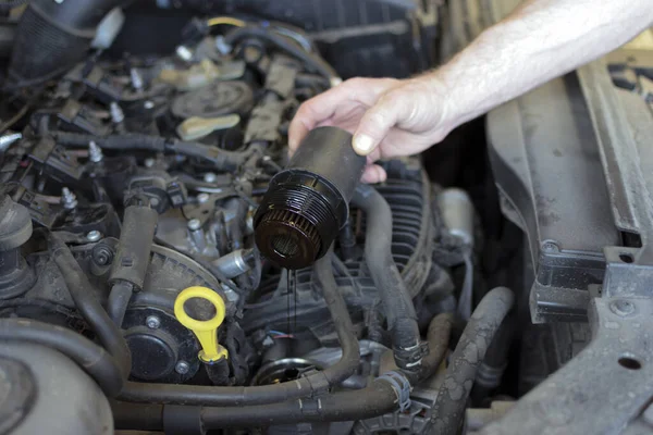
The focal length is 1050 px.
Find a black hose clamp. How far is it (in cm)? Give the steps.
Location: (398, 387)
Edge pixels: (390, 371), (409, 408)
Apparent span = sqrt((409 - 390)^2 + (408 - 371)^2) = 42 px
True span: about 3.7 cm
Distance = focal length * true span / apparent span = 1050 * 3.7 / 42 = 92.5 cm
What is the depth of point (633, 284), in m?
0.87
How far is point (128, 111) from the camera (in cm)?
124.7
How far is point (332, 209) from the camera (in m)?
0.95
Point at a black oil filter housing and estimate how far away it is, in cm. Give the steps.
Location: (308, 199)
Edge pixels: (275, 262), (344, 131)
Apparent span = sqrt((344 - 275)^2 + (262 - 131)^2) = 148 px
True span: about 13.4 cm
Distance = focal length * true span / apparent span = 1050 * 13.4 / 148 = 95.1 cm
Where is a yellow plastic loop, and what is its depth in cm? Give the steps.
Location: (202, 325)
Edge pixels: (191, 287), (217, 360)
Apparent span = sqrt((217 - 191)^2 + (360 - 287)^2) = 77 px
True span: about 6.5 cm
Distance = focal length * true span / apparent span = 1050 * 6.5 / 77 = 88.6 cm
